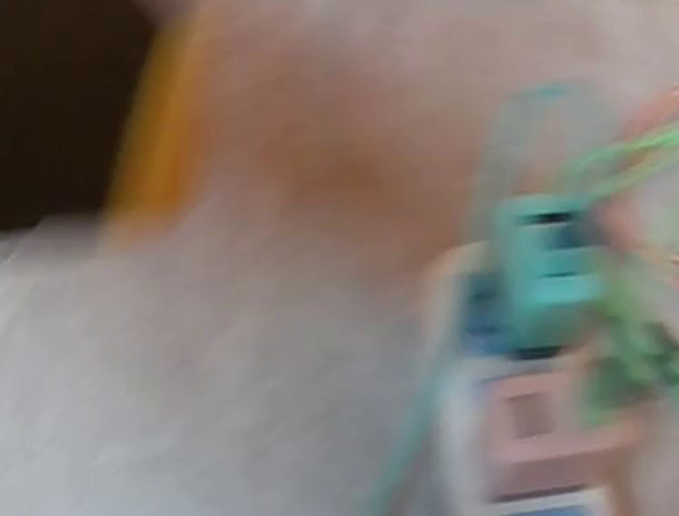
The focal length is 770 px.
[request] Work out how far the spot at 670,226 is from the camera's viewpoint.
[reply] 324 mm
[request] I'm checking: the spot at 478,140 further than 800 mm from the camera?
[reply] no
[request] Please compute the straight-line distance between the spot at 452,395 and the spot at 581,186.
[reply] 133 mm
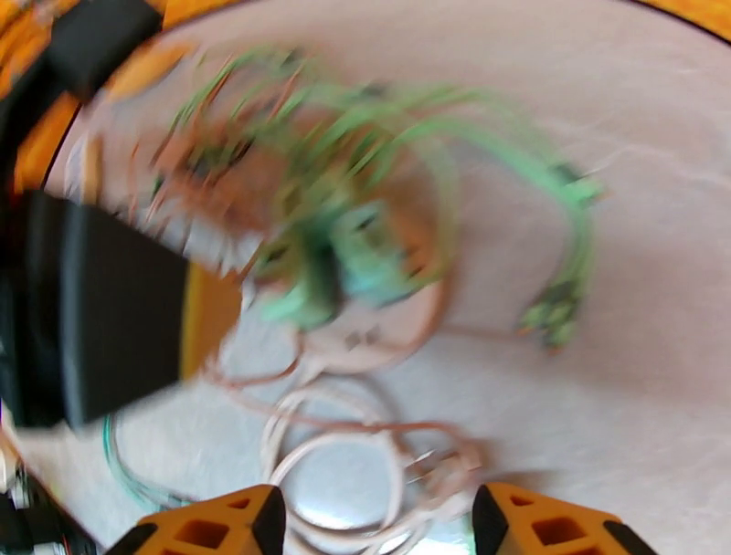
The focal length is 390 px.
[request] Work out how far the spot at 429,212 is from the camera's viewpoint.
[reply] 253 mm
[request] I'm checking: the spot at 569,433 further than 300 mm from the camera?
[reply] no
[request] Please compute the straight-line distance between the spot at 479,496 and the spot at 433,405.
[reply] 142 mm
